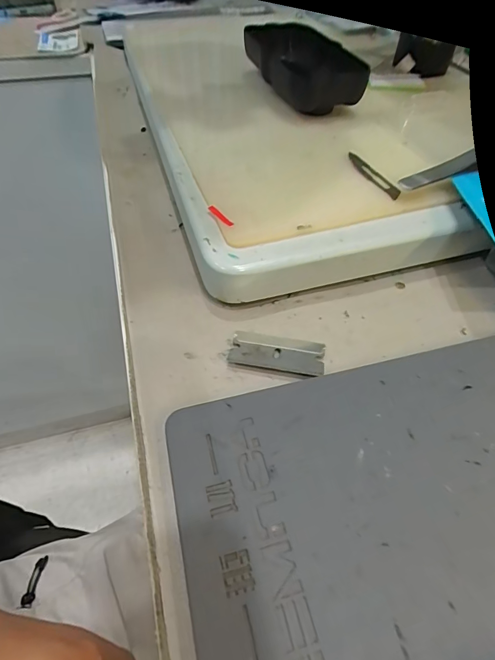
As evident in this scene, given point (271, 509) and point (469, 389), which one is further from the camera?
point (469, 389)

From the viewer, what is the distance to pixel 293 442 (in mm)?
133

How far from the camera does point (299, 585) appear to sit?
0.11 meters

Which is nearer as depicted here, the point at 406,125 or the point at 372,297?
the point at 372,297

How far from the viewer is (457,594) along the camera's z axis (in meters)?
0.11

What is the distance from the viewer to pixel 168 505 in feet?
0.40

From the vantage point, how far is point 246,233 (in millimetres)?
169

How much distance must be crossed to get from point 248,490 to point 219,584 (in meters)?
0.03

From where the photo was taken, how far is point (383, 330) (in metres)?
0.17

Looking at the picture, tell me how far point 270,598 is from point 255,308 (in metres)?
0.11

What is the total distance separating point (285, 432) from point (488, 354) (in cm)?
9.3

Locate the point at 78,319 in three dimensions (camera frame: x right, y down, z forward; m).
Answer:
(-0.336, -0.021, 0.758)

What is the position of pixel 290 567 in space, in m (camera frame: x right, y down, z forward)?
(0.012, 0.068, 0.109)

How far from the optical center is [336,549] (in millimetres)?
112

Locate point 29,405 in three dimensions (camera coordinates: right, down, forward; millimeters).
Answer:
(-475, 164, 833)

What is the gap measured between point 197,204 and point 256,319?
6.5 centimetres

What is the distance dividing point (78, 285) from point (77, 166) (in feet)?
0.89

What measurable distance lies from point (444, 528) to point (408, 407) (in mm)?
41

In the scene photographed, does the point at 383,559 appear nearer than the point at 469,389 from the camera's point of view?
Yes

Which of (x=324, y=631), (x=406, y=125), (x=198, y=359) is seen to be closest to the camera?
(x=324, y=631)

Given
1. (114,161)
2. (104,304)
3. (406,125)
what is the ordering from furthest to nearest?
(104,304) → (114,161) → (406,125)

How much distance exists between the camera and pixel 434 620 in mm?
103

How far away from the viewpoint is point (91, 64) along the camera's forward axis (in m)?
0.41
